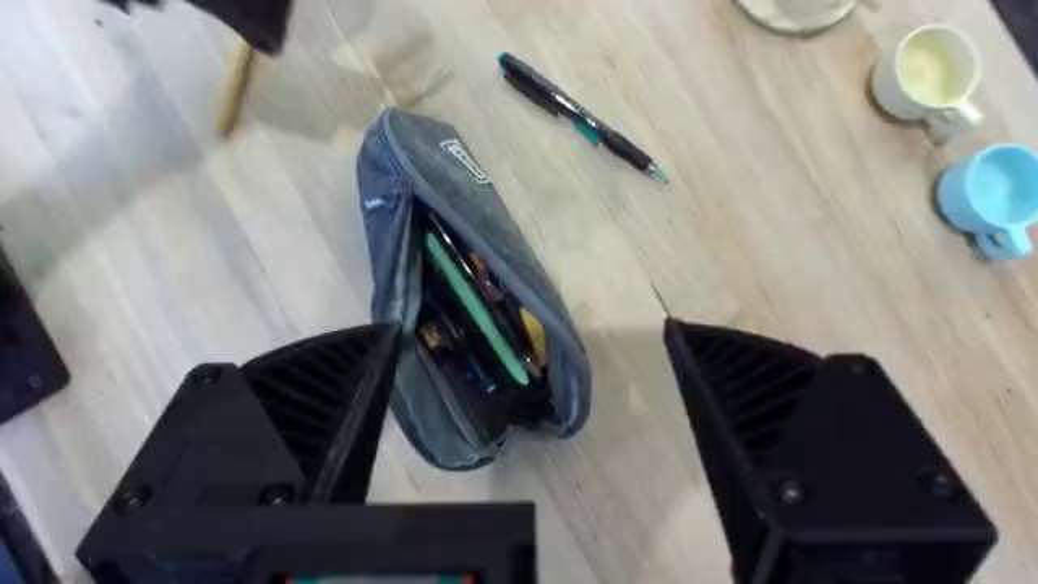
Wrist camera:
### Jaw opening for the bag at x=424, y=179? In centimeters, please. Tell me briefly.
To grasp the bag at x=424, y=179, the gripper must open about 9.7 cm.

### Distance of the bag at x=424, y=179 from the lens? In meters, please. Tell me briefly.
The camera sees the bag at x=424, y=179 at a depth of 0.323 m.

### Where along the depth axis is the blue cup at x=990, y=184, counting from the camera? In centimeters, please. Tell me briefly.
Looking through the camera, the blue cup at x=990, y=184 is about 39.7 cm away.

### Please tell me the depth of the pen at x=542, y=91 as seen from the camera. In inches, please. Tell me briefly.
The pen at x=542, y=91 appears at a camera distance of 16.2 in.

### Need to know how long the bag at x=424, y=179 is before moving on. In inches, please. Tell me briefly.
From one end to the other, the bag at x=424, y=179 is roughly 8.4 in.

